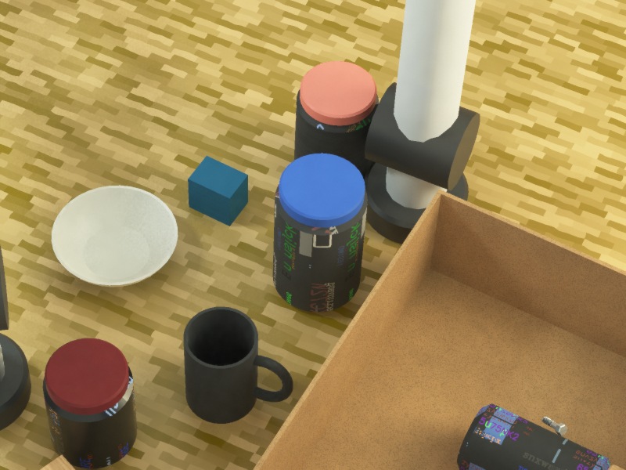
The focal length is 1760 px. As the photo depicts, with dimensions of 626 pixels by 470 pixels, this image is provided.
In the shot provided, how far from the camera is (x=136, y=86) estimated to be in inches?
73.68

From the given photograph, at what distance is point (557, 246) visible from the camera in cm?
161.0

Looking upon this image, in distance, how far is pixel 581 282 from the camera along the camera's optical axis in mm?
1630

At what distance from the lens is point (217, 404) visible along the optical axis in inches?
62.81

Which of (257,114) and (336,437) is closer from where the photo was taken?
(336,437)

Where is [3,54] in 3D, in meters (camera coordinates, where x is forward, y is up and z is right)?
(1.893, 0.194, -0.332)

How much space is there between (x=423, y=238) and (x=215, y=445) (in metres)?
0.273

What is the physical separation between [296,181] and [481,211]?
0.570 feet

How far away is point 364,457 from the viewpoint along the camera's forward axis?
5.255 ft

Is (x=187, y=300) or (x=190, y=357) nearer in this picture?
(x=190, y=357)

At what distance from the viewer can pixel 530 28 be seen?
194.4 centimetres

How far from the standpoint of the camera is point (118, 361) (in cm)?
153.4

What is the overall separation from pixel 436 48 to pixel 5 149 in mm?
501

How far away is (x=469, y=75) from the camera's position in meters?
1.898

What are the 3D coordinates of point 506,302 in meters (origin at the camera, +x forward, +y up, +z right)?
(1.711, -0.066, 0.188)

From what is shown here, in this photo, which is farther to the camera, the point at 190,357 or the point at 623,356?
the point at 623,356

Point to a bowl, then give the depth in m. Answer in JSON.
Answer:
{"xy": [114, 236], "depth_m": 1.744}

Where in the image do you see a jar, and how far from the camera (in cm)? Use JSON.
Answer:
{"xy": [318, 232], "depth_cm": 159.8}

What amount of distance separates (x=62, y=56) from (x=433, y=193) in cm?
44.9
